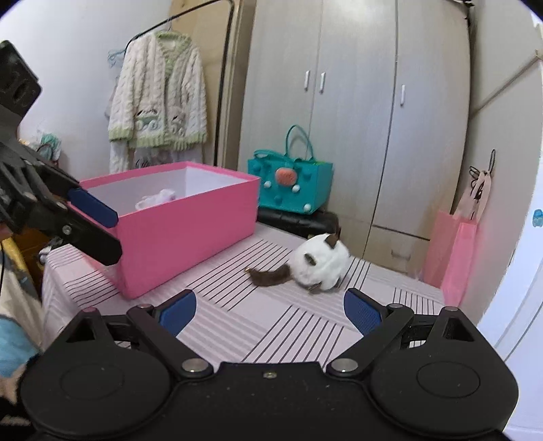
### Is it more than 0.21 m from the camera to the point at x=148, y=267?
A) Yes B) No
A) Yes

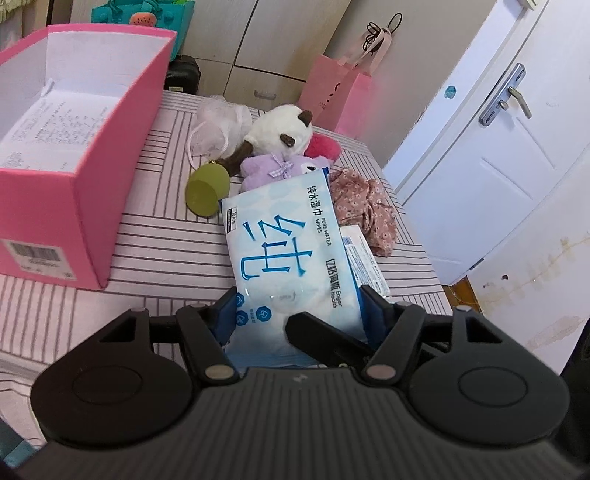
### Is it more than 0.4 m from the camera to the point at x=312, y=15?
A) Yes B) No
A) Yes

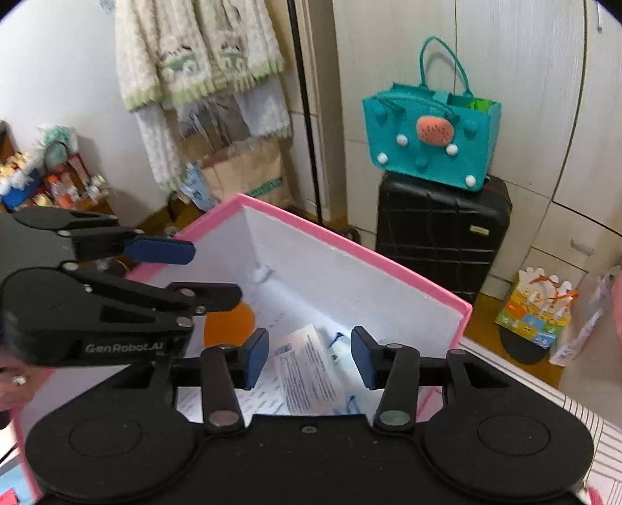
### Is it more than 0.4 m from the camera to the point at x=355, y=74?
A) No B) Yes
B) Yes

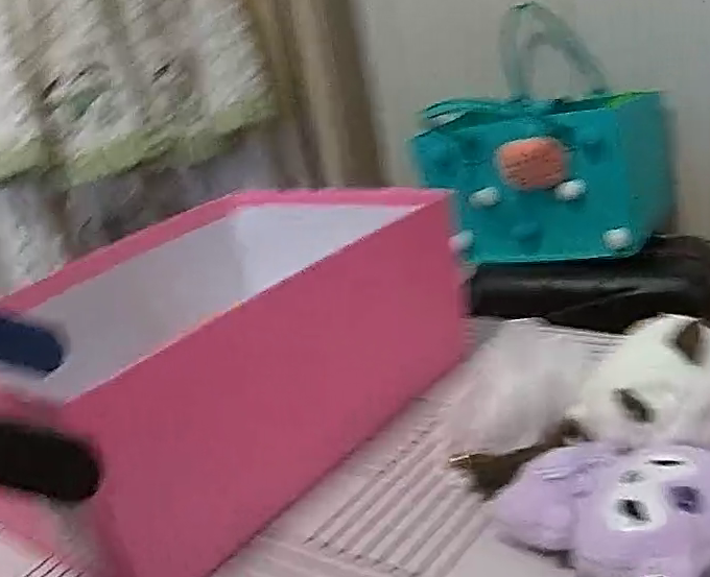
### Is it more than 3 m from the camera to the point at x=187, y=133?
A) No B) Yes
A) No

